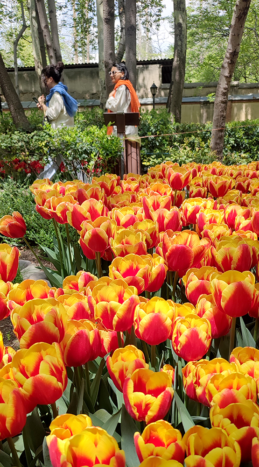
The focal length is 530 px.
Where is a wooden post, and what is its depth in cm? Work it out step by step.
Position in the image: (127, 144)
Endpoints: (120, 112), (133, 173)
Span in the image = √((133 - 120)² + (173 - 112)²) = 62 px
Real span ≈ 57.7 cm
Depth = focal length × real span / span in the image = 530 × 57.7 / 62 = 493.2 cm
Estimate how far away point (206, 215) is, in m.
2.517
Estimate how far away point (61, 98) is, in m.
5.327
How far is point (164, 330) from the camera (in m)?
2.117
